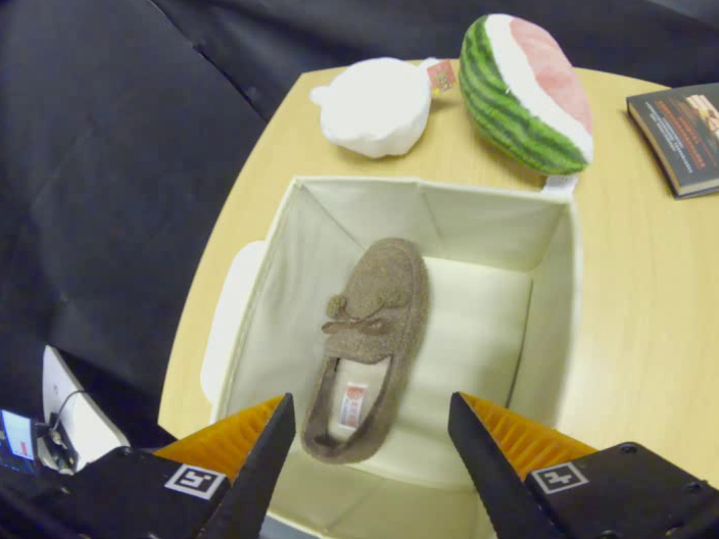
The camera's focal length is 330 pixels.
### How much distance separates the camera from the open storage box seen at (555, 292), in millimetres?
182

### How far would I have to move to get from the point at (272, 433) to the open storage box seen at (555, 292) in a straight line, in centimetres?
18.2

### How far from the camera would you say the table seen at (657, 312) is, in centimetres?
23.2

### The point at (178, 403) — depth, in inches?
16.2

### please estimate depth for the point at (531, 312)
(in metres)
0.262

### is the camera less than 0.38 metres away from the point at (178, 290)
no

